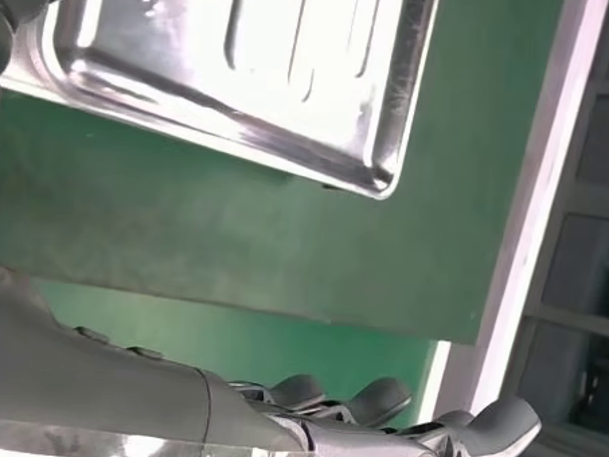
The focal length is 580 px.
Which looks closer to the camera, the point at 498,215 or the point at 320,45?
the point at 320,45

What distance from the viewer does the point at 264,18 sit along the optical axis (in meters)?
0.288

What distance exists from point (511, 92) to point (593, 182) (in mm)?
2044

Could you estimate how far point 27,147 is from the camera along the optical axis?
0.303m

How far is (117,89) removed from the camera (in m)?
0.231

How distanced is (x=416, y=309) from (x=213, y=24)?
405 millimetres

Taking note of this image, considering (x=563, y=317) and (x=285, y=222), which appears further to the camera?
(x=563, y=317)

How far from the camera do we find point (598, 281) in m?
2.330

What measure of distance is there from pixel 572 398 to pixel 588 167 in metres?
1.021

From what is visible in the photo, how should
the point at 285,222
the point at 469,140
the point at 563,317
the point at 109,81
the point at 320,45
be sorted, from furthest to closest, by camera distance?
the point at 563,317
the point at 469,140
the point at 285,222
the point at 320,45
the point at 109,81

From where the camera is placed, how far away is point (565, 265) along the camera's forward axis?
241.9 centimetres

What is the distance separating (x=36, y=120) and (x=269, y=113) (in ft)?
0.369

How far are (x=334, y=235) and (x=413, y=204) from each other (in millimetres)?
117

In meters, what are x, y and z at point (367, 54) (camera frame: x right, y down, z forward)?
(0.038, -0.103, 0.348)

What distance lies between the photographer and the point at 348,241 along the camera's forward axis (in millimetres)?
498

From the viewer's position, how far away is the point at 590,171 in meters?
2.457

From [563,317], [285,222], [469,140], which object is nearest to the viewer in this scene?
[285,222]

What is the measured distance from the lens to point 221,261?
1.308 ft

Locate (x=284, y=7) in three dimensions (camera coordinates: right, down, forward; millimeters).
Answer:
(-9, -109, 297)

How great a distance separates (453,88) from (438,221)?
0.445 feet

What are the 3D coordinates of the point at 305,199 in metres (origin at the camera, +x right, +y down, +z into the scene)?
(0.003, -0.022, 0.452)

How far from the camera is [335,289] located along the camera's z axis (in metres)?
0.493

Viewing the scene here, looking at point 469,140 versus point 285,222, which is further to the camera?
point 469,140
